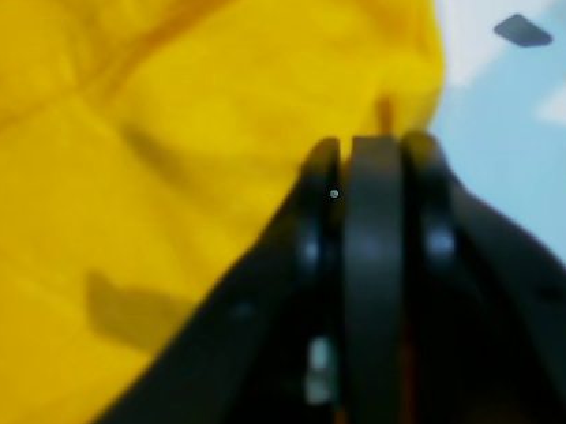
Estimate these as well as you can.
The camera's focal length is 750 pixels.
**How far into the scene is the spot at pixel (x=428, y=240), counting from the camera (cm)?**
9

**i need the depth for the spot at pixel (x=479, y=221)
Answer in cm.**
9

**The spot at pixel (x=270, y=120) — depth (cm)?**
12

**If you measured straight from the spot at pixel (x=443, y=115) to the spot at pixel (x=428, y=240) with a ruler, what would you get (cm)?**
3

**Estimate how far from the lens the spot at pixel (x=210, y=102) is. Answer in cm.**
13

**Estimate the distance between the camera and the spot at pixel (x=116, y=165). Answer in cm.**
13

**From where this photo was taken, how far away is the spot at pixel (x=443, y=115) (cm)?**
11

